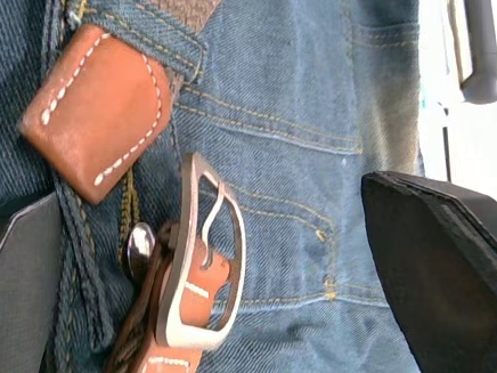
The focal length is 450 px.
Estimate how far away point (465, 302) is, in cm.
6.5
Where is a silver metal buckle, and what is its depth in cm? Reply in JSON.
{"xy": [173, 333], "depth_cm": 9.5}
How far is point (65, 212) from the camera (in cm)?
9.7
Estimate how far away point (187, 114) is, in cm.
14.3
